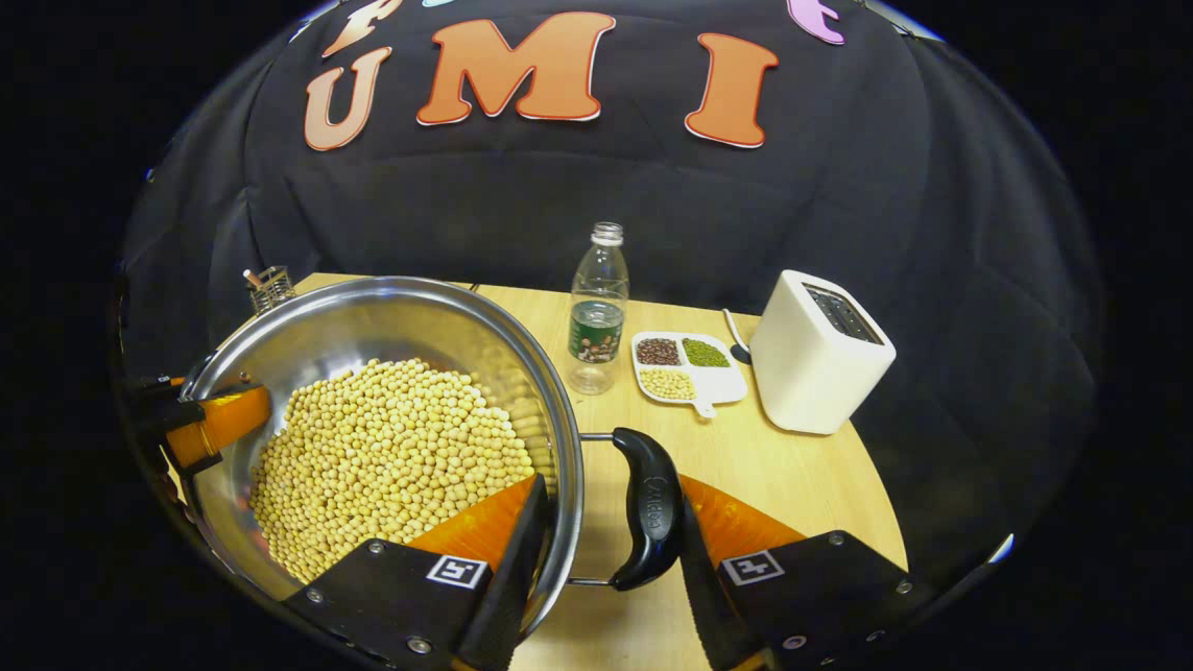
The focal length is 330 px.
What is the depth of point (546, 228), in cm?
61.7
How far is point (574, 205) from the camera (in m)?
0.588
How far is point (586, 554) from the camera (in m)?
0.228
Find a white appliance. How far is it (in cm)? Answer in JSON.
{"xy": [822, 352], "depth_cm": 30.0}
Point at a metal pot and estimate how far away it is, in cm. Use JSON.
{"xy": [377, 317], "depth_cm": 20.5}
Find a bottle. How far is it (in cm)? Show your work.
Pixel: (600, 289)
Edge pixels: (570, 304), (624, 311)
Span in pixels = sqrt((624 - 570)^2 + (311 - 304)^2) = 54 px
Physical span ≈ 5.6 cm
Distance = focal length * physical span / span in pixels = 330 * 5.6 / 54 = 34.2 cm
